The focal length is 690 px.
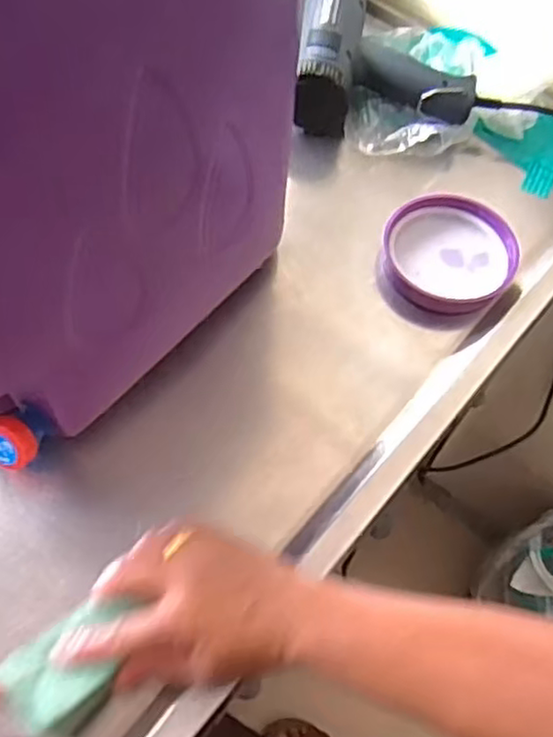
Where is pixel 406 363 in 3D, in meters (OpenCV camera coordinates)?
(0.108, -0.004, 0.575)

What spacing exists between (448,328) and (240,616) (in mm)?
316

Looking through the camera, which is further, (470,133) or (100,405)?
(470,133)

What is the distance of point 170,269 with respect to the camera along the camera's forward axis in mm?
454

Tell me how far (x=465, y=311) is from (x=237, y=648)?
1.152 ft

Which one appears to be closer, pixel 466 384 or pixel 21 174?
pixel 21 174

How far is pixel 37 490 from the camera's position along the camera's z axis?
0.511 m

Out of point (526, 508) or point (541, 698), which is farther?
point (526, 508)

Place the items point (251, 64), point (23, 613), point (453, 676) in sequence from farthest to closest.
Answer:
point (23, 613)
point (251, 64)
point (453, 676)

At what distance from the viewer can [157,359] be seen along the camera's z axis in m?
0.551

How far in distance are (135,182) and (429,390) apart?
11.54 inches

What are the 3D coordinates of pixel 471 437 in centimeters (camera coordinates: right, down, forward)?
(34.6, 12.4, 122.1)

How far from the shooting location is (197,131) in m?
0.388

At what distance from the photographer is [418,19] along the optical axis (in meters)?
0.775

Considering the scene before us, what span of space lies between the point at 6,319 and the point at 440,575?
3.914 feet

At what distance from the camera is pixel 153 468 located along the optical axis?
21.74 inches

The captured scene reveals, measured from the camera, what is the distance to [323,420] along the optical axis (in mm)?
564

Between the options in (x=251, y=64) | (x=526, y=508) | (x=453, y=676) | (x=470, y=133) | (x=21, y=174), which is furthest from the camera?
(x=526, y=508)

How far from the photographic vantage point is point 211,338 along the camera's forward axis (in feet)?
1.927

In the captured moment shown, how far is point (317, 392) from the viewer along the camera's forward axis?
574 millimetres

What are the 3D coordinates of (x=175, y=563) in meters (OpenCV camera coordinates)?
(-0.064, 0.123, 0.428)

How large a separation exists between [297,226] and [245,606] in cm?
37.3

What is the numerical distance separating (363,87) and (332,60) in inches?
2.16
